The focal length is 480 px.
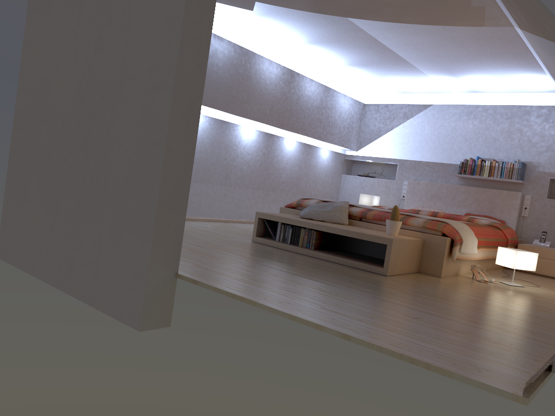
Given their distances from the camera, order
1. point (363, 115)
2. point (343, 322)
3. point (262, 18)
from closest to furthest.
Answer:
point (343, 322), point (262, 18), point (363, 115)

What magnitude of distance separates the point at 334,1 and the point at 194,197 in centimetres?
277

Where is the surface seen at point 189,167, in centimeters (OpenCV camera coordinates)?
(-51, -23, 279)

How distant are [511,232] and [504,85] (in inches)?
81.9

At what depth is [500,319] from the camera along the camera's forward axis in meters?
2.86

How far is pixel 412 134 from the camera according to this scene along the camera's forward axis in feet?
25.3

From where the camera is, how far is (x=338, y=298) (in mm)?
2788

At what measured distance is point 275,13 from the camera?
5.07 metres

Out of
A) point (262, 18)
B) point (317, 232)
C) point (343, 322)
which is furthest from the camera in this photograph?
point (262, 18)

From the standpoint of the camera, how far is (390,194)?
7.88 meters

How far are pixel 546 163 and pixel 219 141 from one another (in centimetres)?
438

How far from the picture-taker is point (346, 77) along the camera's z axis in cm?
737

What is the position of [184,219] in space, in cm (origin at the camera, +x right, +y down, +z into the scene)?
(-54, 7, 282)

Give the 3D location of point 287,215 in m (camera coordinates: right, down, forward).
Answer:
(0.10, 0.08, 4.87)

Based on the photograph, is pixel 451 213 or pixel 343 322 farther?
pixel 451 213

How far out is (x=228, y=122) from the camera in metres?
6.19

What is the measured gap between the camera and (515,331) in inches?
103

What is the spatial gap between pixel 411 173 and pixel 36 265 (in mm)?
5791

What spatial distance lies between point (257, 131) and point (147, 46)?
12.7 ft

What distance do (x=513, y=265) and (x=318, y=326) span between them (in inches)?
115

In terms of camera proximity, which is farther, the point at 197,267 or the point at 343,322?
the point at 197,267

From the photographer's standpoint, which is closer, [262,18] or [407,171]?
[262,18]

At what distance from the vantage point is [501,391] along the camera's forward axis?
1.70 metres
